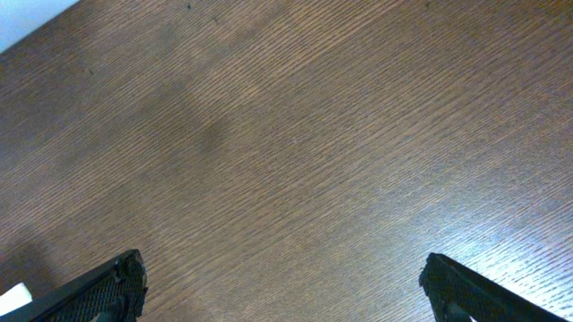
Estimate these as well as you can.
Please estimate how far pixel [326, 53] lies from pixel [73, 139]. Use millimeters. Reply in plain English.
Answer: The estimated distance from pixel [73, 139] to pixel [326, 53] is 215 millimeters.
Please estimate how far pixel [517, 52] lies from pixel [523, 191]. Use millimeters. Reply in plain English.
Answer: The estimated distance from pixel [523, 191] to pixel [517, 52] is 103 millimeters.
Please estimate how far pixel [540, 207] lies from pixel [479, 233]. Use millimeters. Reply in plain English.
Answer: The estimated distance from pixel [479, 233] to pixel [540, 207] is 47 millimeters.
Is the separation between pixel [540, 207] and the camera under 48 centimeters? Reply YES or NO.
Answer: YES
